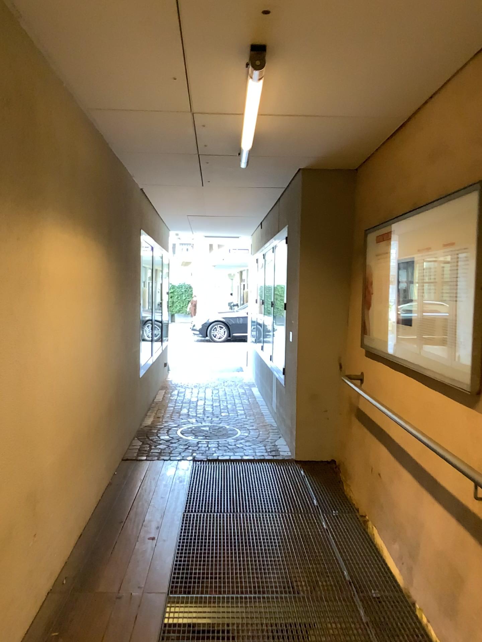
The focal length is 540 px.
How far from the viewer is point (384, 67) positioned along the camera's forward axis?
250 cm

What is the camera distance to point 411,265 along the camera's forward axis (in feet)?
9.89

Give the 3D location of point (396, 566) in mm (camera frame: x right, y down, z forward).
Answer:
(839, 1346, 2910)

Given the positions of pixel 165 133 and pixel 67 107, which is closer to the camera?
pixel 67 107

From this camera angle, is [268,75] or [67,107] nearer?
[268,75]

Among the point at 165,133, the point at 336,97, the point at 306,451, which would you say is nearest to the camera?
the point at 336,97

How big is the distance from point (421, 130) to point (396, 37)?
904mm

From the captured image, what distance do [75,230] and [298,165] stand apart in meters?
2.24

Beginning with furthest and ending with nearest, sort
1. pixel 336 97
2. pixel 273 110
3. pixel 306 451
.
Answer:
pixel 306 451
pixel 273 110
pixel 336 97

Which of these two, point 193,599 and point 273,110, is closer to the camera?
point 193,599

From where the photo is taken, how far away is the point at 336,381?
4.74 metres

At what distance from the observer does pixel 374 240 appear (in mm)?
3867

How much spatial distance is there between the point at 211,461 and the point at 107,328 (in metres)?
1.49

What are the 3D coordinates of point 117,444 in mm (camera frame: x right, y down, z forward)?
(-1042, 1049, 4504)

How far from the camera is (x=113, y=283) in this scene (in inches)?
165

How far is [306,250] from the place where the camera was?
4.80 metres

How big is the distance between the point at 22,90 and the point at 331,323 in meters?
3.18

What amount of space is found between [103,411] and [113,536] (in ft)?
3.01

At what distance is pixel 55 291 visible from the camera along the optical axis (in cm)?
268

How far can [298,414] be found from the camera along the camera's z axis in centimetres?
476

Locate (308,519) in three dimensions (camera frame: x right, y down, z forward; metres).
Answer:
(0.44, 1.33, 3.56)

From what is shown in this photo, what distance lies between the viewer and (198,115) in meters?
3.19

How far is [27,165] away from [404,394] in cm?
233
